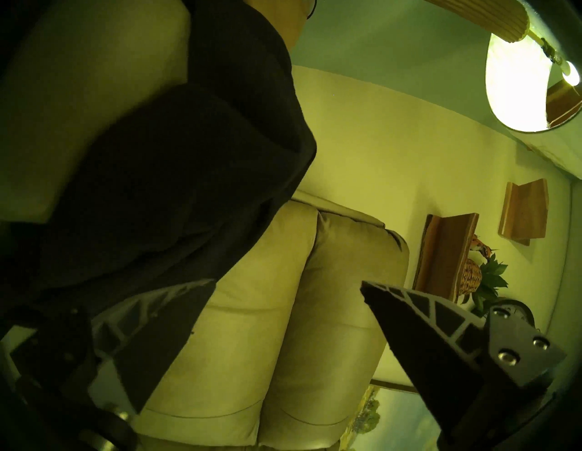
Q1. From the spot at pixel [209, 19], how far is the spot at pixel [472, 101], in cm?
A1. 129.5 centimeters.

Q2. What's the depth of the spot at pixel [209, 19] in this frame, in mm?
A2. 139 millimeters.

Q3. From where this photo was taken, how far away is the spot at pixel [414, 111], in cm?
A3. 103.9 centimeters.

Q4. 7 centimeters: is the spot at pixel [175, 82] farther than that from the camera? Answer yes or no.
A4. Yes.

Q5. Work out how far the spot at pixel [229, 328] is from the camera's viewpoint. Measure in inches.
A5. 17.1 inches.

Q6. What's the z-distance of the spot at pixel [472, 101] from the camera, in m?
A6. 0.895 meters.

